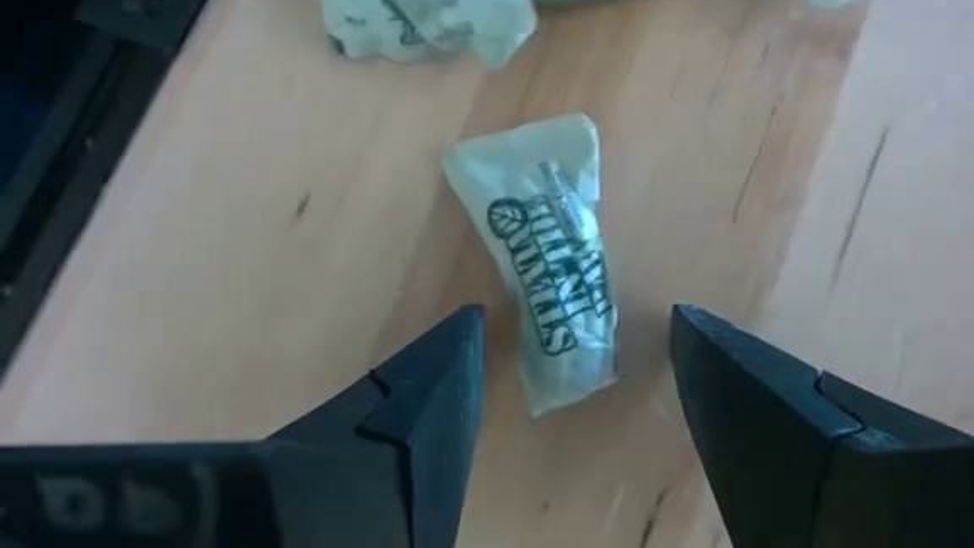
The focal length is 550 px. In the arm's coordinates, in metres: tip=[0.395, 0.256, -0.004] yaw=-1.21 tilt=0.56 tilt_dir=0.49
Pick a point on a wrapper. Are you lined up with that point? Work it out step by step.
Wrapper: pixel (519, 169)
Spot straight below the gripper: (591, 333)
Offset right in the image ≈ -0.014 m
Offset up in the image ≈ 0.032 m
Image right, in the arm's axes = (cos(yaw), sin(yaw)) = (cos(-1.21), sin(-1.21)) = (0.353, -0.936)
Image up, in the arm's axes = (-sin(yaw), cos(yaw)) = (0.936, 0.353)
Move = offset right × image right + offset up × image up = -0.014 × (0.353, -0.936) + 0.032 × (0.936, 0.353) = (0.025, 0.024) m
New position = tip + move = (0.395, 0.256) + (0.025, 0.024) = (0.420, 0.280) m
Length of the move = √(0.025² + 0.024²) = 0.035 m
Lined up (within 0.02 m)? 0.035 ≥ 0.02, so no
